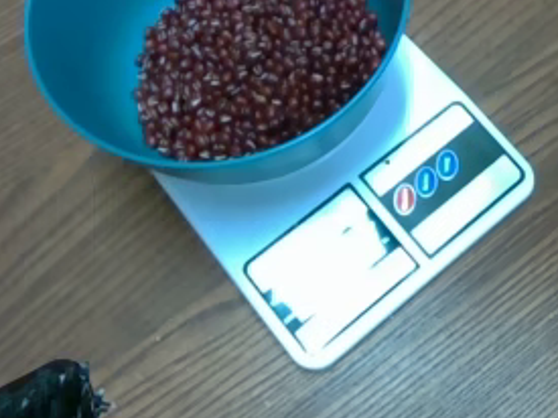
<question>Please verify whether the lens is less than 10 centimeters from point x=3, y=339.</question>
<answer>No.</answer>
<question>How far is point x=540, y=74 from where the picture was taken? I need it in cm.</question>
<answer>35.6</answer>
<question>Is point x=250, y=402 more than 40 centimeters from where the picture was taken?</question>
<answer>No.</answer>
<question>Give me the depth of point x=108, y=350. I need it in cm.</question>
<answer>35.6</answer>
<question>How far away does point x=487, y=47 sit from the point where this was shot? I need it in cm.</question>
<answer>36.9</answer>
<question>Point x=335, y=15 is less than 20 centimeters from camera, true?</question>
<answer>No.</answer>
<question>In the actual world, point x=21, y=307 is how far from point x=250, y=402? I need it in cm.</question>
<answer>13.1</answer>
